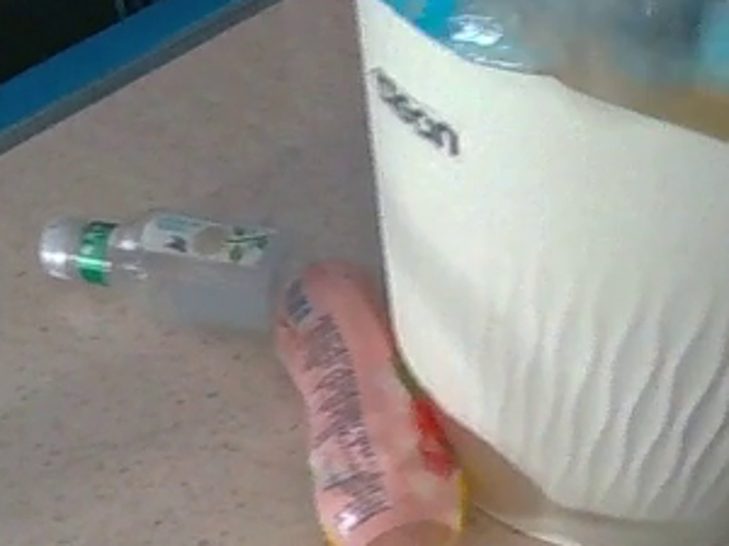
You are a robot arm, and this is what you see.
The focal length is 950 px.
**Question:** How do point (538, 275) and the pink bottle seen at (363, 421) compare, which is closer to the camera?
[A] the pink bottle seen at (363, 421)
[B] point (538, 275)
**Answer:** B

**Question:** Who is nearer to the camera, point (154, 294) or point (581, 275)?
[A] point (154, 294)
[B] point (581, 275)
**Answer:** B

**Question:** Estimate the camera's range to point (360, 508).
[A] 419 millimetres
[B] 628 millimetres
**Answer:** A

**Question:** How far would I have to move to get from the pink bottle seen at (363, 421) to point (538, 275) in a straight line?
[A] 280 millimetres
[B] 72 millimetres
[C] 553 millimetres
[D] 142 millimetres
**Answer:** D

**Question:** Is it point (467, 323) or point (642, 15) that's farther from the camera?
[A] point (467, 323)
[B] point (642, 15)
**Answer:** A

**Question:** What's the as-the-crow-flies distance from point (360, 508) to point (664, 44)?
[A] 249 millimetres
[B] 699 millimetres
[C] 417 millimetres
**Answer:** A

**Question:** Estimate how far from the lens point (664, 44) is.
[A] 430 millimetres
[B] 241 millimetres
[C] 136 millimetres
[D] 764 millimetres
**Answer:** B

